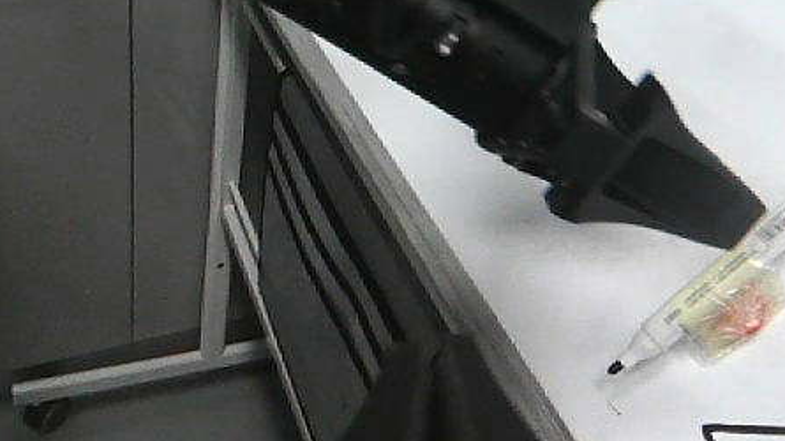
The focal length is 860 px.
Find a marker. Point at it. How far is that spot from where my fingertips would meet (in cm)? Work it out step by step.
Where the fingertips would meet: pixel (448, 405), depth ~ 11.7 cm
Marker: pixel (720, 311), depth ~ 38.2 cm
Forward = object depth - fingertip depth = 38.2 - 11.7 = 26.5 cm
Right of the fingertips ~ 12.2 cm
Down from the fingertips ~ 3.0 cm
Straight-line distance = sqrt(forward**2 + right**2 + down**2) = sqrt(26.5**2 + 12.2**2 + 3.0**2) = 29.3 cm
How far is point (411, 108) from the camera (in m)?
0.586
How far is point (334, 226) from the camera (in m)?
0.755
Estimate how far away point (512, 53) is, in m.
0.296
